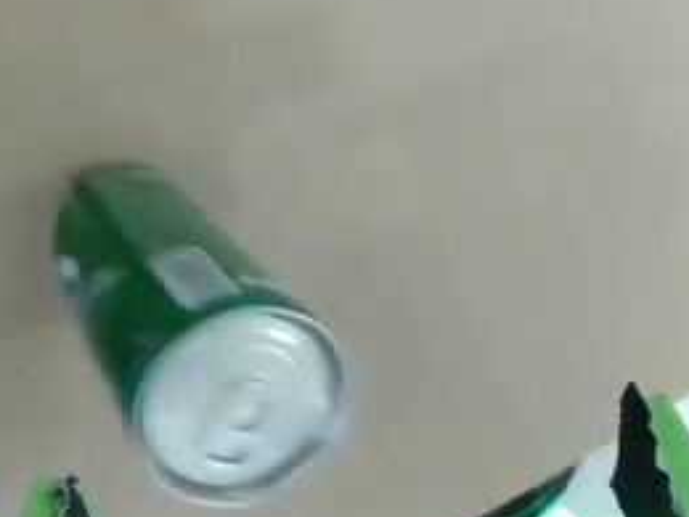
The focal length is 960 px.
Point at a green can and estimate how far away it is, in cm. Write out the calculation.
Pixel: (223, 369)
Opposite edges: (105, 372), (269, 279)
Span in pixels = √((269 - 105)² + (372 - 279)²) = 189 px
Real span ≈ 4.5 cm
Depth = focal length · real span / span in pixels = 960 · 4.5 / 189 = 22.9 cm
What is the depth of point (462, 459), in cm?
43.3
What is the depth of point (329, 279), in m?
0.373
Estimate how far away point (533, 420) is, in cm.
44.4
